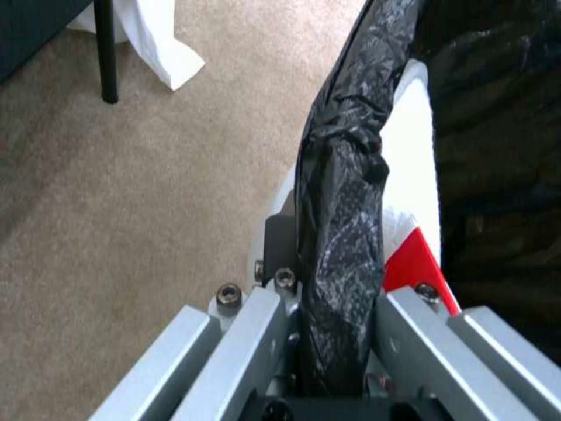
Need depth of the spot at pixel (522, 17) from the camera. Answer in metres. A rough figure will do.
0.15
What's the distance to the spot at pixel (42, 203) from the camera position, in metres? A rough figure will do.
0.41
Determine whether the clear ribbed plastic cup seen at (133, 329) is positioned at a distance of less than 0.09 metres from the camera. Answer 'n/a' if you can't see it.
n/a
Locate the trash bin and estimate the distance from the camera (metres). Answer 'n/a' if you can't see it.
(418, 147), 0.15 metres
